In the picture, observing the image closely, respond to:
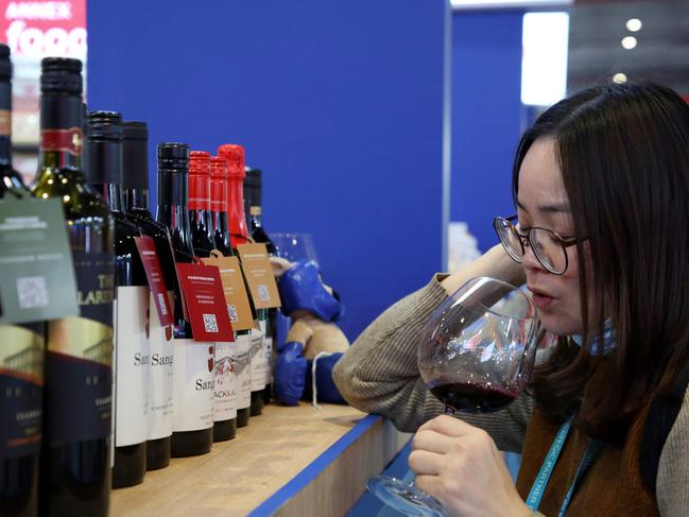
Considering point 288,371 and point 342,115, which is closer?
point 288,371

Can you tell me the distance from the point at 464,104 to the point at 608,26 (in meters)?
1.38

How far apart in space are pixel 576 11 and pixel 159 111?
552 cm

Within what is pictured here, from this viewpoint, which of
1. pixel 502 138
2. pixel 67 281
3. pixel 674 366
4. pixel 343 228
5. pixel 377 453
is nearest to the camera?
pixel 67 281

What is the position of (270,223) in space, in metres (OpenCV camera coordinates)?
(-0.18, -0.08, 2.16)

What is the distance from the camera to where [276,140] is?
7.04 feet

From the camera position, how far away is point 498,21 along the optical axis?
6.64 m

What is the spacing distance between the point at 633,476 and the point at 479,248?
548 centimetres

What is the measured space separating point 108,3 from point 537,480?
4.99 feet

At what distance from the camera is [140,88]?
2193mm

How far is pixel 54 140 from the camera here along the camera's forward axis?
2.42ft

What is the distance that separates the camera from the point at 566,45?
7.00 metres

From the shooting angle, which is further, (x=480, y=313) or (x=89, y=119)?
(x=480, y=313)

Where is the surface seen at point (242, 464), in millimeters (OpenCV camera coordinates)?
(-124, 250, 1115)

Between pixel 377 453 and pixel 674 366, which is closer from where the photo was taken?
pixel 674 366

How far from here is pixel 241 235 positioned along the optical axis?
149 cm

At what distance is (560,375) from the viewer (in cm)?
140

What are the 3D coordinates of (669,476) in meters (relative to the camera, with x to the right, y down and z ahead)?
(0.37, 0.25, 1.05)

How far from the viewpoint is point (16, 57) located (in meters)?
4.24

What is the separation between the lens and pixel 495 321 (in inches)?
46.6

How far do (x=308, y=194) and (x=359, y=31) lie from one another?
386 millimetres

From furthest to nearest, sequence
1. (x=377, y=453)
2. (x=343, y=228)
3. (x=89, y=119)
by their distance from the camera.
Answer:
(x=343, y=228), (x=377, y=453), (x=89, y=119)

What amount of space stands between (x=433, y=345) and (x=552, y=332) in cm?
20
